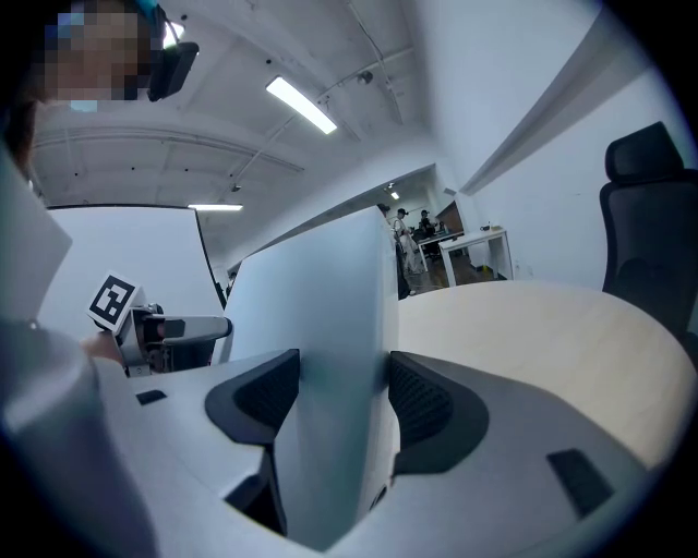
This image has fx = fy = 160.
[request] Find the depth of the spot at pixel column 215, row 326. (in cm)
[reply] around 15.0 centimeters
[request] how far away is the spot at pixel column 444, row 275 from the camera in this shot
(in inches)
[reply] around 119.6 inches
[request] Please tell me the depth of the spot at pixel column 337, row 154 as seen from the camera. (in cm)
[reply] around 319.4 centimeters
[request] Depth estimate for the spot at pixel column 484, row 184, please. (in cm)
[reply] around 155.0 centimeters
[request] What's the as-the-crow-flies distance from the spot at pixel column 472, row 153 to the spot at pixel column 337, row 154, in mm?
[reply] around 2783 millimeters
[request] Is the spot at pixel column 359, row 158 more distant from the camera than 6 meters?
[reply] no
